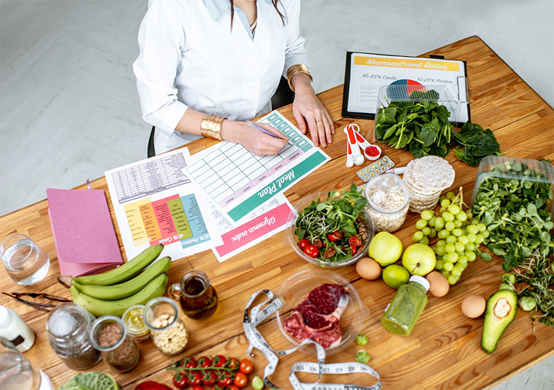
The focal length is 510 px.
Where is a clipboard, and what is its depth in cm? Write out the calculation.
Pixel: (398, 73)
Edges: (344, 82), (466, 76)
Size in the image = √((466 − 344)² + (82 − 76)²) = 122 px
Actual size ≈ 30.2 cm
Depth = focal length × actual size / size in the image = 510 × 30.2 / 122 = 126.2 cm
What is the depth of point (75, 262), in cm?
96.9
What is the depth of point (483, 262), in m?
0.981
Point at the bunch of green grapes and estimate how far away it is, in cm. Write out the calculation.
Pixel: (451, 235)
Edges: (443, 196), (459, 279)
Size in the image = √((459 − 443)² + (279 − 196)²) = 85 px
Actual size ≈ 16.1 cm
Depth = focal length × actual size / size in the image = 510 × 16.1 / 85 = 96.6 cm
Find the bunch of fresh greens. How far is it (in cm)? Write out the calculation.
Pixel: (432, 129)
Edges: (378, 114), (498, 150)
Size in the image = √((498 − 378)² + (150 − 114)²) = 125 px
Actual size ≈ 27.2 cm
Depth = focal length × actual size / size in the image = 510 × 27.2 / 125 = 111.0 cm
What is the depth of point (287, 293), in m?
0.956
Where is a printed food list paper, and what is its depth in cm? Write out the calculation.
Pixel: (254, 172)
Edges: (203, 188), (318, 148)
Size in the image = √((318 − 203)² + (188 − 148)²) = 122 px
Actual size ≈ 26.8 cm
Depth = focal length × actual size / size in the image = 510 × 26.8 / 122 = 112.0 cm
